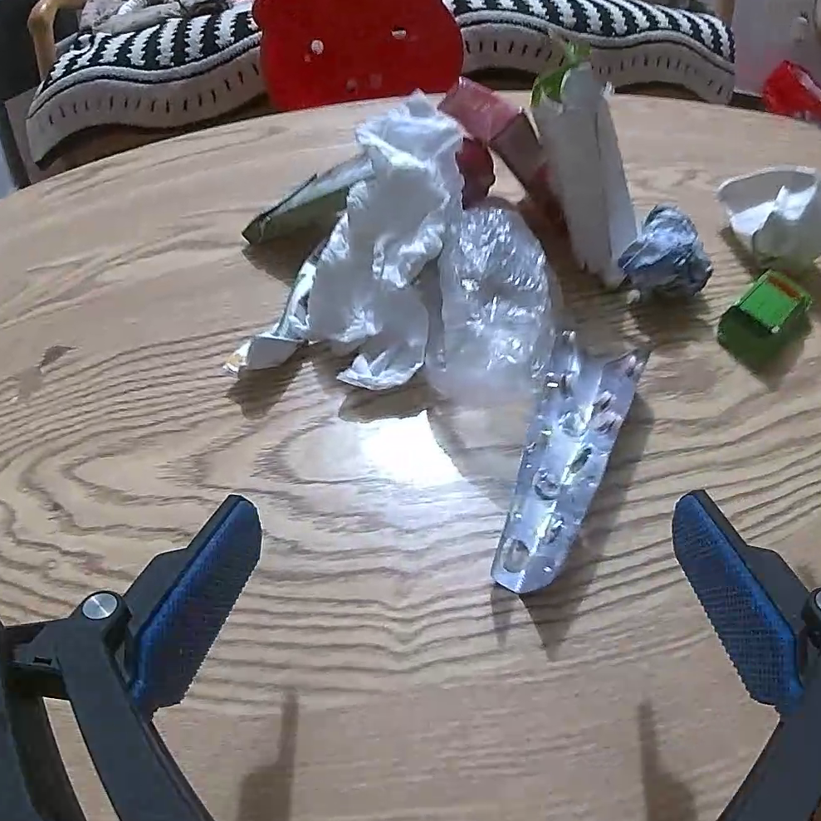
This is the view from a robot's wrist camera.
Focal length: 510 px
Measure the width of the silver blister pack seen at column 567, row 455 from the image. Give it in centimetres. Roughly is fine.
3 cm wide.
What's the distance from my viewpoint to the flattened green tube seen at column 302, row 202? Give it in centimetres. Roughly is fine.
Around 26 cm.
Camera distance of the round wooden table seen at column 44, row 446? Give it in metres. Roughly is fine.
0.17 m or so.
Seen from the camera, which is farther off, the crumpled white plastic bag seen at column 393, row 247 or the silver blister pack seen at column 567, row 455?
That's the crumpled white plastic bag.
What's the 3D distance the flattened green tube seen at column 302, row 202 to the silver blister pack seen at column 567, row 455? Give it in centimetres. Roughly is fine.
Somewhere around 19 cm.
